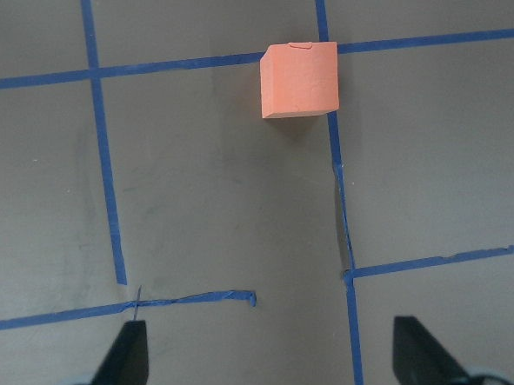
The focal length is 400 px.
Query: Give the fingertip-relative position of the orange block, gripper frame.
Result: Right: 1.6 inches / up: 5.3 inches / forward: 8.4 inches.
